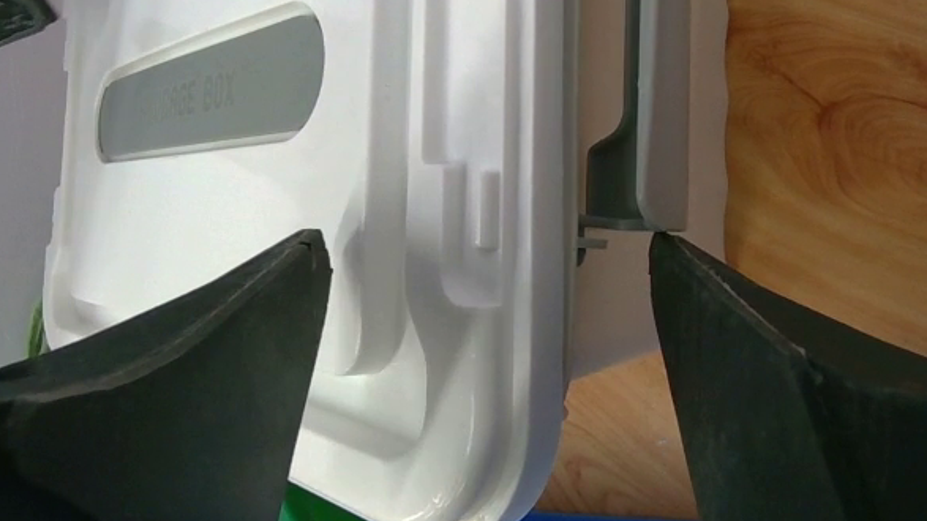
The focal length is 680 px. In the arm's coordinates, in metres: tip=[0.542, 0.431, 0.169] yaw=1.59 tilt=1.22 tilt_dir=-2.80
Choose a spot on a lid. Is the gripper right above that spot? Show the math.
Lid: pixel (316, 60)
Spot straight below the gripper: (466, 250)
Offset right in the image ≈ -0.040 m
Offset up in the image ≈ 0.051 m
Image right, in the arm's axes = (cos(yaw), sin(yaw)) = (cos(1.59), sin(1.59)) = (-0.019, 1.000)
Image up, in the arm's axes = (-sin(yaw), cos(yaw)) = (-1.000, -0.019)
Move = offset right × image right + offset up × image up = -0.040 × (-0.019, 1.000) + 0.051 × (-1.000, -0.019) = (-0.050, -0.041) m
Target = tip + move = (0.542, 0.431) + (-0.050, -0.041) = (0.492, 0.390) m
Length of the move = √((-0.050)² + (-0.041)²) = 0.065 m
Lined up (within 0.02 m)? 0.065 ≥ 0.02, so no
